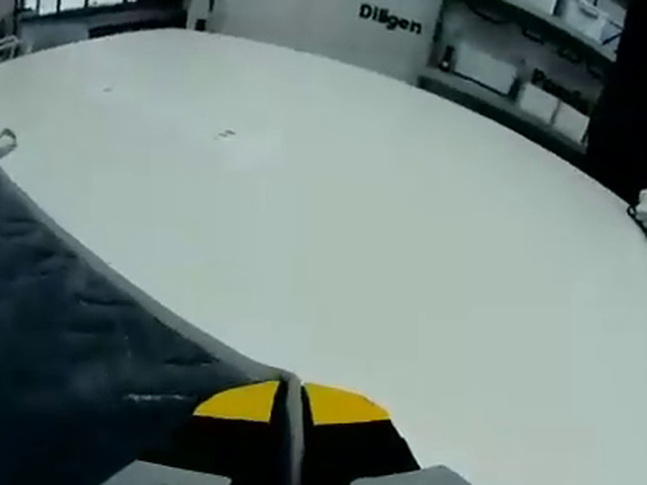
depth reading for pixel column 229, row 28 (centimetres): 219.5
farther of the white tabletop seen at column 396, row 231 and pixel column 234, row 255: white tabletop seen at column 396, row 231
closer to viewer pixel column 477, row 107 vs pixel column 273, row 227: pixel column 273, row 227
measured depth of pixel column 268, row 419 (centimetres): 8.5
distance from pixel column 234, row 255 to the white tabletop seen at column 396, row 231 (centimetres): 11.3
pixel column 17, row 343 camera distance (centimetres): 9.0
distance from pixel column 477, row 107 to pixel column 273, row 227 (centimetres): 227.8
point-to-point distance pixel column 17, row 343–pixel column 229, row 28 (centimetres): 275.4
